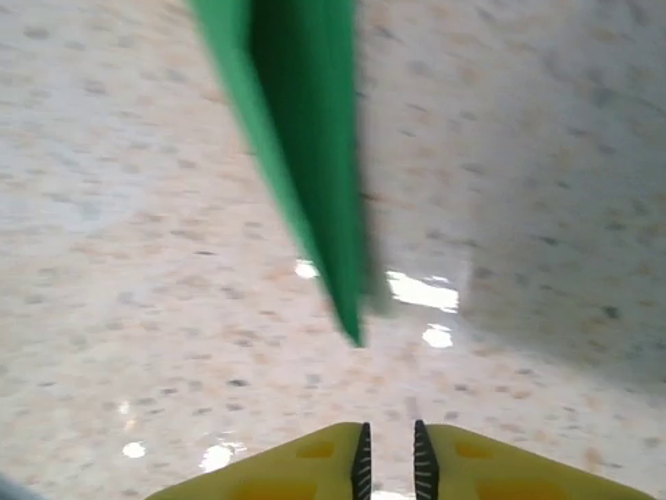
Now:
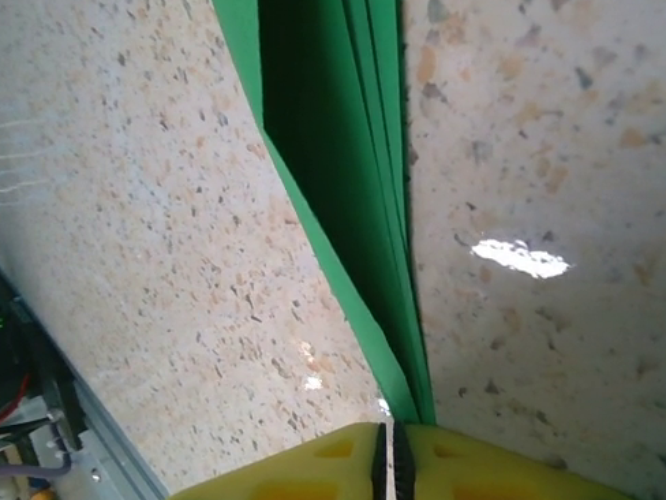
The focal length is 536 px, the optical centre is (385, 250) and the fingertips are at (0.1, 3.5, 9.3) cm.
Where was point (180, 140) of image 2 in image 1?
[119, 102]
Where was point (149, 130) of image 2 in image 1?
[73, 99]
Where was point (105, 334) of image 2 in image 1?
out of view
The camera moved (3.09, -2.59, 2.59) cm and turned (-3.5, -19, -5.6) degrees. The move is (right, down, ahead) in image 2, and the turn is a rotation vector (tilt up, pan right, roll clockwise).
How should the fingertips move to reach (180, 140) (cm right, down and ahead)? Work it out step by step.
In image 1: (119, 102)
Lens distortion: small
With the camera's turn undone = (119, 102) rotated by (3.5, 19, 5.6) degrees = (328, 67)
Disparity in x = 328 - 180 = 148 px
Pixels from centre = 328 - 385 = -57 px
Depth = (focal length × move right - pixels from centre × move ahead) / disparity = (536 × 3.09 - (-57) × 2.59) / 148 = (1656.24 - (-147.63)) / 148 = 1803.87 / 148 = 12.2 cm
Right of the camera = (x - centre x) × depth / focal length = (180 - 385) × 12.2 / 536 = -4.7 cm
Down from the camera = (y - centre y) × depth / focal length = (140 - 250) × 12.2 / 536 = -2.5 cm
From the fingertips = (right, down, depth) - fingertips = (-4.7, -2.5, 12.2) - (0.1, 3.5, 9.3) = (-4.8, -6.0, 2.9) cm
Between the fingers? no
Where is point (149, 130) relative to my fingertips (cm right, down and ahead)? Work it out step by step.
In image 1: (73, 99)
Lens distortion: small
With the camera's turn undone = (73, 99) rotated by (3.5, 19, 5.6) degrees = (290, 64)
Disparity in x = 290 - 149 = 141 px
Pixels from centre = 290 - 385 = -95 px
Depth = (focal length × move right - pixels from centre × move ahead) / disparity = (536 × 3.09 - (-95) × 2.59) / 141 = (1656.24 - (-246.05)) / 141 = 1902.29 / 141 = 13.5 cm
Right of the camera = (x - centre x) × depth / focal length = (149 - 385) × 13.5 / 536 = -5.9 cm
Down from the camera = (y - centre y) × depth / focal length = (130 - 250) × 13.5 / 536 = -3.0 cm
From the fingertips = (right, down, depth) - fingertips = (-5.9, -3.0, 13.5) - (0.1, 3.5, 9.3) = (-6.0, -6.5, 4.2) cm
Between the fingers? no
